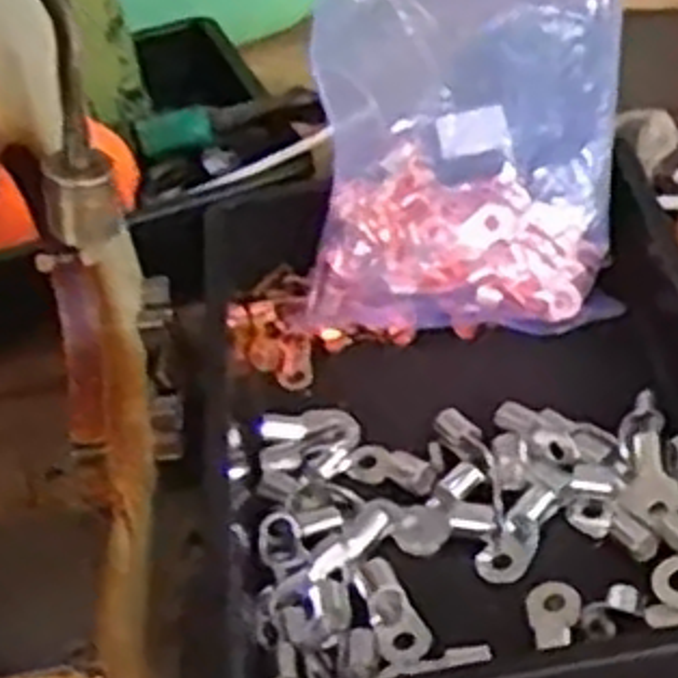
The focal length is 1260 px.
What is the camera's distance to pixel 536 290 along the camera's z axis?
675mm

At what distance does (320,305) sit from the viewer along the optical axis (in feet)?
2.307

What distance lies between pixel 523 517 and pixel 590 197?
7.55 inches

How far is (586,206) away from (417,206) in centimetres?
9.1

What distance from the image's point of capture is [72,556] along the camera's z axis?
19.68 inches

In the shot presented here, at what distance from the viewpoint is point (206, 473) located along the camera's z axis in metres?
0.624

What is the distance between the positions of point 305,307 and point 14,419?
16.9 centimetres

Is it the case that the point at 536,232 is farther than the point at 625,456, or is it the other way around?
the point at 536,232

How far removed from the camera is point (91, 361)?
0.531 m

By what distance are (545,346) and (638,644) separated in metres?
0.262

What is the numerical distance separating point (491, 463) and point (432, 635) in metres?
0.100

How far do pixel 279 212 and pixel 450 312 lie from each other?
124 mm

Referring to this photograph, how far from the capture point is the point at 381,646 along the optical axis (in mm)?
537

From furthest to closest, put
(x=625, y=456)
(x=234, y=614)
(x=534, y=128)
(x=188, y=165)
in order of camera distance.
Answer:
(x=188, y=165), (x=534, y=128), (x=625, y=456), (x=234, y=614)

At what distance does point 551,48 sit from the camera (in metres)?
0.674

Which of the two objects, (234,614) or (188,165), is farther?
(188,165)

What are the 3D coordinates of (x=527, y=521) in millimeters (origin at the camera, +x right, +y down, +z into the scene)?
(89, 85, 581)

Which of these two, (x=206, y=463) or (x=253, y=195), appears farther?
(x=253, y=195)

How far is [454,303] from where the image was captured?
0.687 m

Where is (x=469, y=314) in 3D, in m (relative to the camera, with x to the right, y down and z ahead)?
(0.072, -0.014, 0.692)

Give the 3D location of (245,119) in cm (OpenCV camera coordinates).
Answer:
(-5.5, -13.0, 77.4)

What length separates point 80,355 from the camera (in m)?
0.528

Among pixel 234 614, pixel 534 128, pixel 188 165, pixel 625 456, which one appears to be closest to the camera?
pixel 234 614
